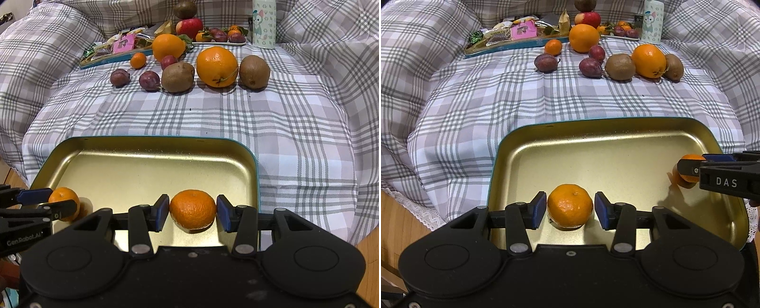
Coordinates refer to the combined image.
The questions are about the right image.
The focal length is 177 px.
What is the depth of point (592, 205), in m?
0.16
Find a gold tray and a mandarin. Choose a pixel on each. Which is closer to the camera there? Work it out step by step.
Gold tray: pixel (618, 147), depth: about 23.4 cm
Mandarin: pixel (569, 205), depth: about 15.1 cm
Depths: 15.1 < 23.4
Answer: mandarin
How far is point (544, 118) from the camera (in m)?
0.24
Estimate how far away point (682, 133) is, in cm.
24.5
